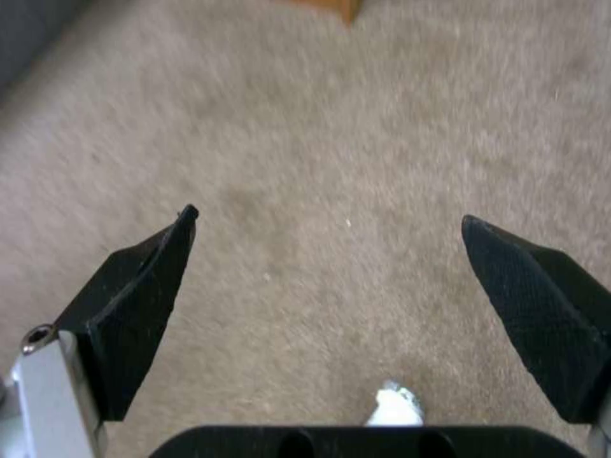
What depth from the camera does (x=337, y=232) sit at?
0.992ft

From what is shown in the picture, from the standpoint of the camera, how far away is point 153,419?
248 mm

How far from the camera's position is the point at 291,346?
0.875 ft

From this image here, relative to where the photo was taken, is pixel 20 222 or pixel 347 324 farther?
pixel 20 222

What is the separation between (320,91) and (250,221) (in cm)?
15.9

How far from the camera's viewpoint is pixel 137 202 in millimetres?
344

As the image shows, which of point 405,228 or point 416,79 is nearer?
point 405,228

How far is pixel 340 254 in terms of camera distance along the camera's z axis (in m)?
0.29

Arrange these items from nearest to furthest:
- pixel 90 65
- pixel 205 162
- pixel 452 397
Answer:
pixel 452 397, pixel 205 162, pixel 90 65

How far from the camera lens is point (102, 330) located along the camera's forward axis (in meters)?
0.07

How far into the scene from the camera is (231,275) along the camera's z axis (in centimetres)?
29.5

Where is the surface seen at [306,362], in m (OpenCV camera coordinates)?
(0.001, 0.085, 0.261)

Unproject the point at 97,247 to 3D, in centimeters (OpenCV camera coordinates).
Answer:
(-22.1, 1.5, 32.7)

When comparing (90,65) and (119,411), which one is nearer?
(119,411)

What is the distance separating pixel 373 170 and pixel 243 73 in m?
0.21

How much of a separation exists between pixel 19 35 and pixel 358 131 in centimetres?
57.0

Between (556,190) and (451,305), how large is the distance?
0.472ft

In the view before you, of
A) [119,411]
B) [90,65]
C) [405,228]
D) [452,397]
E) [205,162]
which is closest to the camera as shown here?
[119,411]

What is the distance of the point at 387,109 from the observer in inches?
14.40

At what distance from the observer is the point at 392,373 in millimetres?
251

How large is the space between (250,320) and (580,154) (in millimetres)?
349

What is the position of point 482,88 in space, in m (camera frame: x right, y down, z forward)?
(0.211, -0.126, 0.367)

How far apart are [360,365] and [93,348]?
217 millimetres
